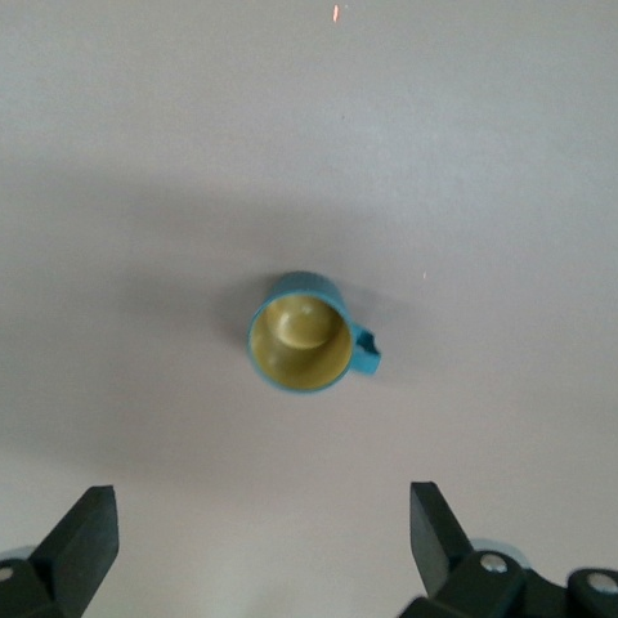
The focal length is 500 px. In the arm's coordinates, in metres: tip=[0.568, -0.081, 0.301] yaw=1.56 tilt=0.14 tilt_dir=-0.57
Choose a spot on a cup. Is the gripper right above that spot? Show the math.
Cup: pixel (307, 341)
Going straight down, the gripper lands at: (306, 298)
Offset right in the picture ~ 0.000 m
Offset up in the picture ~ -0.041 m
Picture right, in the arm's axes = (cos(yaw), sin(yaw)) = (cos(1.56), sin(1.56)) = (0.011, 1.000)
Picture up, in the arm's axes = (-sin(yaw), cos(yaw)) = (-1.000, 0.011)
Move = offset right * picture right + offset up * picture up = 0.000 * (0.011, 1.000) + (-0.041) * (-1.000, 0.011) = (0.041, 0.000) m
Target = tip + move = (0.568, -0.081) + (0.041, 0.000) = (0.609, -0.081) m
Distance to move = sqrt(0.041**2 + 0.000**2) = 0.041 m
Lined up (within 0.02 m)? 0.041 >= 0.02, so no
